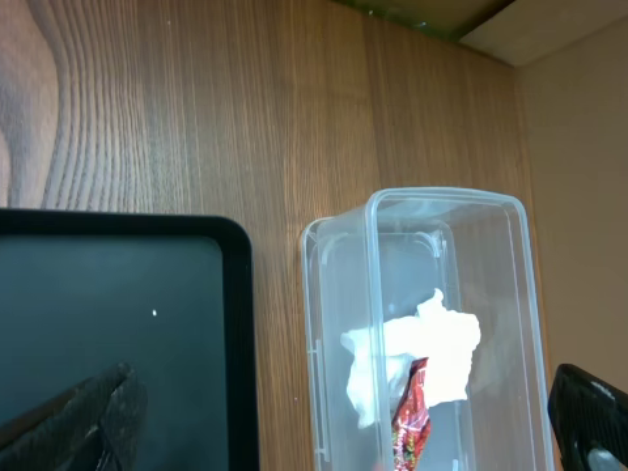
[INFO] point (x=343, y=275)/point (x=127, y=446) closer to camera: point (x=127, y=446)
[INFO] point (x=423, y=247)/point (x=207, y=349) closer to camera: point (x=207, y=349)
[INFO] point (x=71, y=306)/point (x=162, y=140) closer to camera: point (x=71, y=306)
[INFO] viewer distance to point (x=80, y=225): 298 millimetres
